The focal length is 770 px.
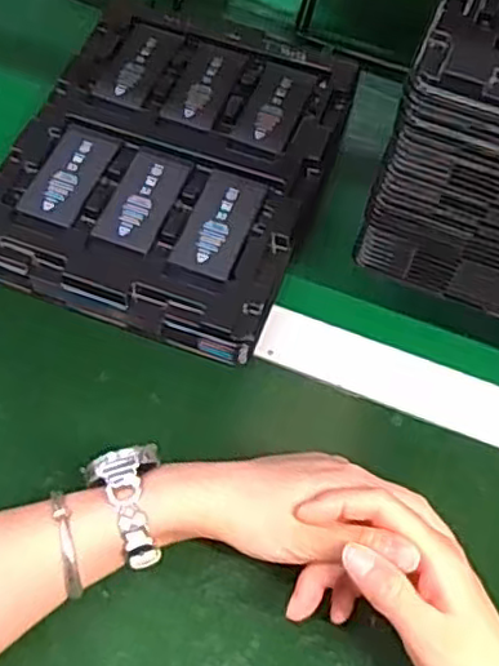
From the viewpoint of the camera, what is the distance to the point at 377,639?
17.83 inches

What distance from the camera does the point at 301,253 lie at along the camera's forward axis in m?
0.61

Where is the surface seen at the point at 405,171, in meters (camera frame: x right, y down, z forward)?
(0.084, -0.089, 0.412)

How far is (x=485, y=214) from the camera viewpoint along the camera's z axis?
41.9 cm

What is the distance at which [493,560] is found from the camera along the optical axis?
0.48 meters

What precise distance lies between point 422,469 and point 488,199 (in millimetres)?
185

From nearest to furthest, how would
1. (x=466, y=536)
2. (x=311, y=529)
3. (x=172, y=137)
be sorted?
1. (x=311, y=529)
2. (x=466, y=536)
3. (x=172, y=137)

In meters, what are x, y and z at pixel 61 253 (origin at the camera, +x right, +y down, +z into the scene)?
(-0.129, -0.056, 0.520)

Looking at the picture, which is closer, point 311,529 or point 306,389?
point 311,529

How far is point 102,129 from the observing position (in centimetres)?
57.4

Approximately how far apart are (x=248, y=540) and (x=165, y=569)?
0.07 meters

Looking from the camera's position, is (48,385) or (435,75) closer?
(435,75)

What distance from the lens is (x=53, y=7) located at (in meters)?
0.67

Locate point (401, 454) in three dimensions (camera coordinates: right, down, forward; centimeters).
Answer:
(9.8, 7.7, 51.1)

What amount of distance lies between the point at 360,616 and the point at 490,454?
13.1 centimetres

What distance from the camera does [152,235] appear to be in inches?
20.98

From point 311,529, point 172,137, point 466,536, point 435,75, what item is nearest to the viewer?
point 435,75

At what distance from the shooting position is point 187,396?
1.709 feet

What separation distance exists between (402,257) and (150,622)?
261mm

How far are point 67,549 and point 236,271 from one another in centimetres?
20.6

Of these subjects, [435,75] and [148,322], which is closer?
[435,75]

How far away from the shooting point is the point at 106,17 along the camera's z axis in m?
0.62

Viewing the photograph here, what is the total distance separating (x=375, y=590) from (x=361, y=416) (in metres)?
0.15
